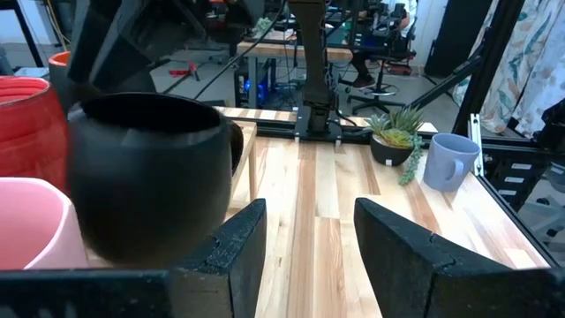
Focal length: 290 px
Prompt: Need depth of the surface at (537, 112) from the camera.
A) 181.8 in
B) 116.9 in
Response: B)

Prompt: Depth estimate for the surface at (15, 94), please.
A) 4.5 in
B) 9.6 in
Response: B)

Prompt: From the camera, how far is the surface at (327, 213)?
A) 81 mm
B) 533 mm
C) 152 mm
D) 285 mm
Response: B)

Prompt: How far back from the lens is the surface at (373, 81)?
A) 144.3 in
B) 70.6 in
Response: A)

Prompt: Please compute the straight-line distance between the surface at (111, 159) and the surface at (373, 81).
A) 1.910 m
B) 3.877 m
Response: B)

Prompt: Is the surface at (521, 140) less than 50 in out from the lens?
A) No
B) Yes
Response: B)

